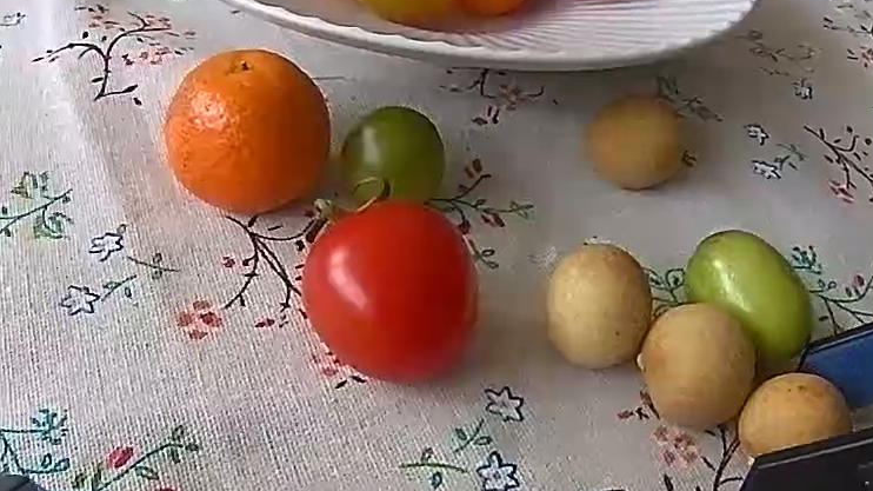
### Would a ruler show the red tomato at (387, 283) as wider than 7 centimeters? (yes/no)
No

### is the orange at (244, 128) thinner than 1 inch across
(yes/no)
No

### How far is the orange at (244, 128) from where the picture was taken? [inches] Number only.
7.8

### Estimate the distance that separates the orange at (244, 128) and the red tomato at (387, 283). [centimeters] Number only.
5.5

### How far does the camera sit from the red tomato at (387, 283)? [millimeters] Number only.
170

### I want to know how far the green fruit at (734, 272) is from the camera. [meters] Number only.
0.183

